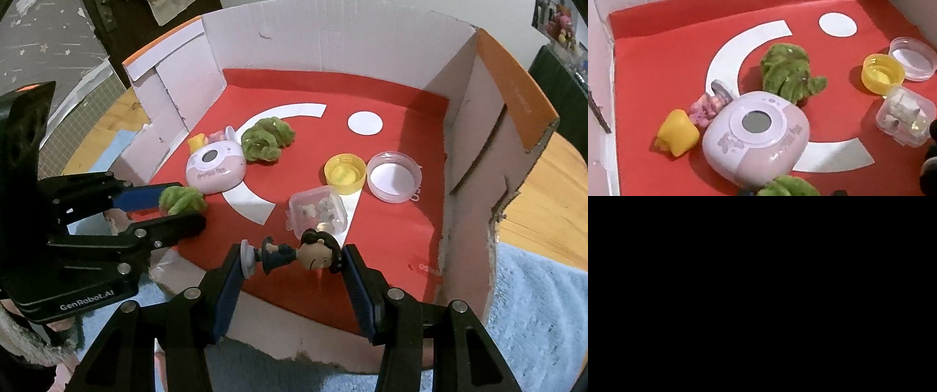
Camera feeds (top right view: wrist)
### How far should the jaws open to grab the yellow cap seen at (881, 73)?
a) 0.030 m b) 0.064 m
a

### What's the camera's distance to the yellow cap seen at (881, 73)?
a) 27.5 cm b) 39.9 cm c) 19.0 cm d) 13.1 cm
c

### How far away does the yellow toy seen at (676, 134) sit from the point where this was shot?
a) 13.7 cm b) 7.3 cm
a

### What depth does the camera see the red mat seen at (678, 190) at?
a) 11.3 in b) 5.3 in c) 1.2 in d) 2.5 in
b

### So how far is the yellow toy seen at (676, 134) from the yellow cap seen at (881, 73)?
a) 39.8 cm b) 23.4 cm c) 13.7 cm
c

